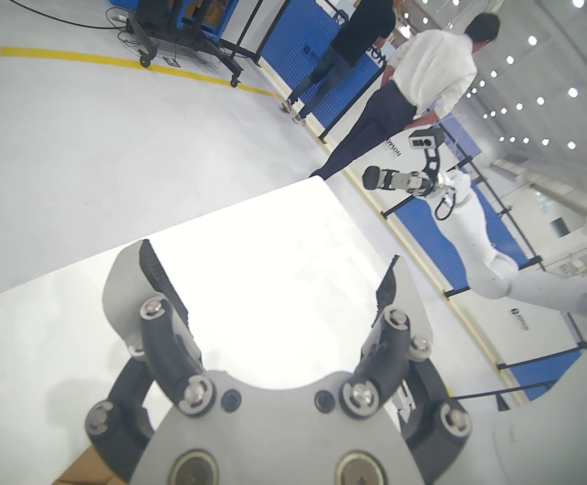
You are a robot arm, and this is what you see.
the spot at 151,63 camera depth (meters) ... 1.62
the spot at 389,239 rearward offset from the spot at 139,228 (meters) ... 1.92
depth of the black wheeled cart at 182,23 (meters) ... 1.86
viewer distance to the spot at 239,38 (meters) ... 2.65
